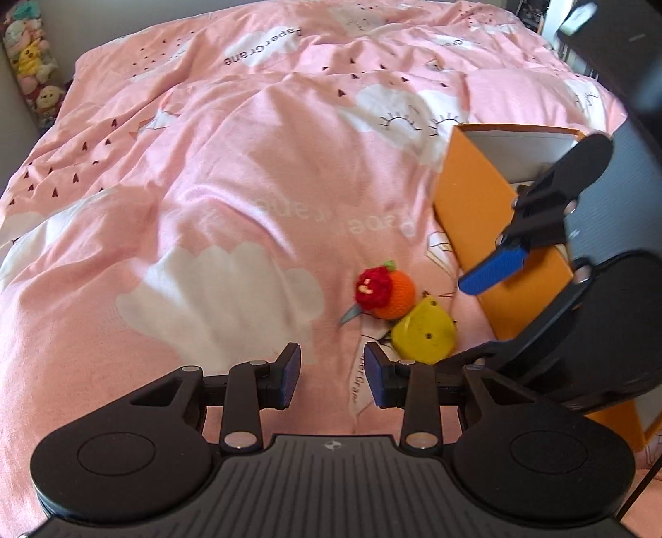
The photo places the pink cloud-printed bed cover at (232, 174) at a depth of 252 millimetres.
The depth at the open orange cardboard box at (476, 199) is 235 millimetres.
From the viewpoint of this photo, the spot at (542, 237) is 148 millimetres away.
